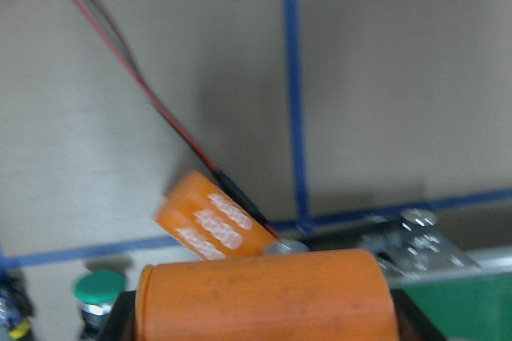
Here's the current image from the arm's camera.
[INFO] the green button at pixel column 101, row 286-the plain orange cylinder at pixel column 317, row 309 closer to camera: the plain orange cylinder
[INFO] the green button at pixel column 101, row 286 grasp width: 1.4 inches
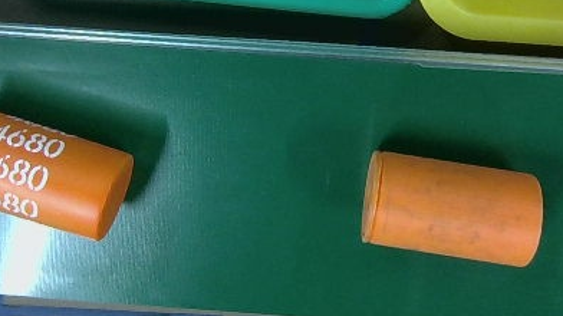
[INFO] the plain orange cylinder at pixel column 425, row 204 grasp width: 1.7 inches
